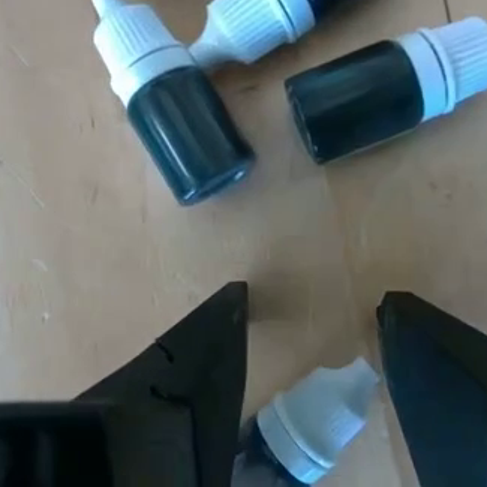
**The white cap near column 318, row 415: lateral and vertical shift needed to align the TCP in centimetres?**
0.1 centimetres left, then 1.7 centimetres down

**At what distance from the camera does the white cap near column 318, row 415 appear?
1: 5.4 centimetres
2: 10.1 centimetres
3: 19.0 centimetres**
2

